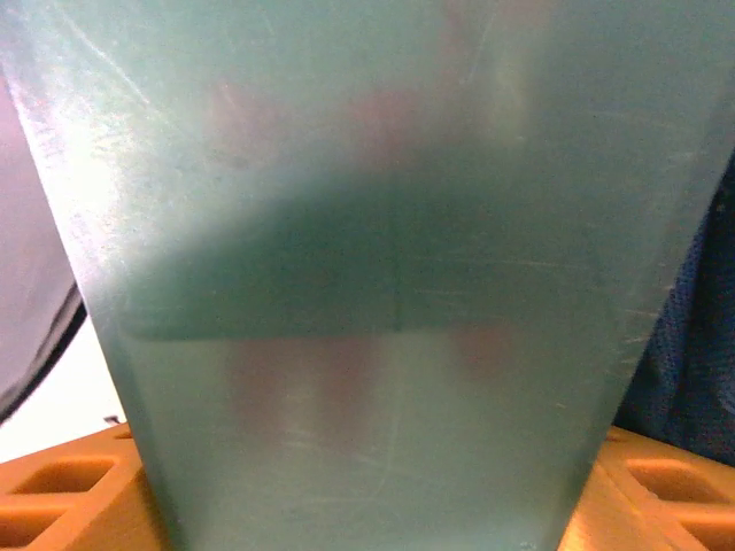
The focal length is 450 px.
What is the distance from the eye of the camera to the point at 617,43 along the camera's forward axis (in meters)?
0.04

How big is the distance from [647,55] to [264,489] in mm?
68

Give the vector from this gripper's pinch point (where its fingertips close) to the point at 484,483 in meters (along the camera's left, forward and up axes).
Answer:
(-0.015, -0.030, 0.006)

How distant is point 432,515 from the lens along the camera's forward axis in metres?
0.07

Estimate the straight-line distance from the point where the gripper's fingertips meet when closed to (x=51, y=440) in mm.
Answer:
705

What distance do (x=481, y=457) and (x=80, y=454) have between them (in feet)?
0.20

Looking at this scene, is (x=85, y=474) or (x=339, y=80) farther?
(x=85, y=474)

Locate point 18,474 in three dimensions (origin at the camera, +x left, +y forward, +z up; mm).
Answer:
(51, 65, -29)

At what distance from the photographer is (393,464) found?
0.06 m

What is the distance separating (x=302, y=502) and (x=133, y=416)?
2.6cm

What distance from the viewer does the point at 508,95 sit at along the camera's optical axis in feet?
0.14

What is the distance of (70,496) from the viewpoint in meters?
0.06

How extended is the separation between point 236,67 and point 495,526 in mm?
71

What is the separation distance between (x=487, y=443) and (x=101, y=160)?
0.06 meters

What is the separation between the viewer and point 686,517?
0.06 m

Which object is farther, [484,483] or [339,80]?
[484,483]

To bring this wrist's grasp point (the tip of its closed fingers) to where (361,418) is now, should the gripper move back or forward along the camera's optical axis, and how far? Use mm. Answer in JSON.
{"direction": "back", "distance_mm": 36}

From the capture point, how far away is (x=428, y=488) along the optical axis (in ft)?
0.21

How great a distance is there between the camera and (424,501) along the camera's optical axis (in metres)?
0.06

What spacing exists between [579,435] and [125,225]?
0.204 feet

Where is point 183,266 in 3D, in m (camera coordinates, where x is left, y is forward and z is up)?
(0.021, 0.050, 0.001)

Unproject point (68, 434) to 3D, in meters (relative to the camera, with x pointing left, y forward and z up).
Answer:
(0.423, 0.623, -0.225)

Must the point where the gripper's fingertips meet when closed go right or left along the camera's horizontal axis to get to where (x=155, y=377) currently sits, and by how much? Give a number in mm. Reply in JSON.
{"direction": "left", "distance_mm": 27}

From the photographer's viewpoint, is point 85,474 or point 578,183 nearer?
point 578,183

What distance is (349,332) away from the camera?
0.05 m
